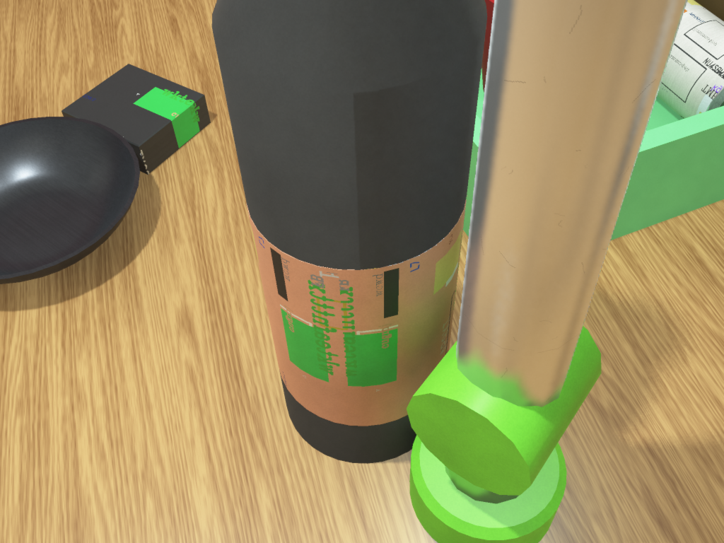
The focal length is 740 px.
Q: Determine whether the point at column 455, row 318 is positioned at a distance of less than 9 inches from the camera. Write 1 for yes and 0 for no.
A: 0
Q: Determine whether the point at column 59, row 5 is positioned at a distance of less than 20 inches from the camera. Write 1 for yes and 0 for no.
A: 0
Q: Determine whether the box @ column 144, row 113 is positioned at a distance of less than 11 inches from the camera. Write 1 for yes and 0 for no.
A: 0
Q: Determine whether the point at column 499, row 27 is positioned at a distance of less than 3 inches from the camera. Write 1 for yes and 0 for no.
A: 0
